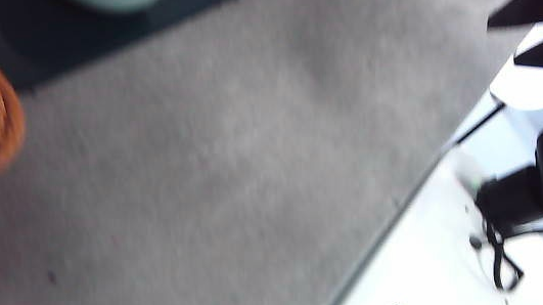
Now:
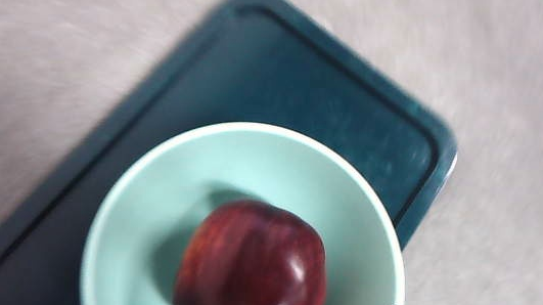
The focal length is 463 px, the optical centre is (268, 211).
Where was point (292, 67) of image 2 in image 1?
out of view
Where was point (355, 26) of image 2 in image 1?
out of view
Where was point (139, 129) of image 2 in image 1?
out of view
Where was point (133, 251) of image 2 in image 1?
out of view
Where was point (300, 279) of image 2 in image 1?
out of view
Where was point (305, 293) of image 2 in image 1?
out of view
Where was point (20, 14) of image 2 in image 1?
out of view
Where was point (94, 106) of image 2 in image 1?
out of view
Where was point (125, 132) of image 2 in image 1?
out of view
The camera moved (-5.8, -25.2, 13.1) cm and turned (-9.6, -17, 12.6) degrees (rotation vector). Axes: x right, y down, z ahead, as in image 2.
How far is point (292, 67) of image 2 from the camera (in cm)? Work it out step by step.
In image 1: out of view, so can't triangulate
Depth by eye ≈ 27.1 cm
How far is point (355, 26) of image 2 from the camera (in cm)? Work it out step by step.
In image 1: out of view, so can't triangulate
Depth by eye ≈ 29.0 cm
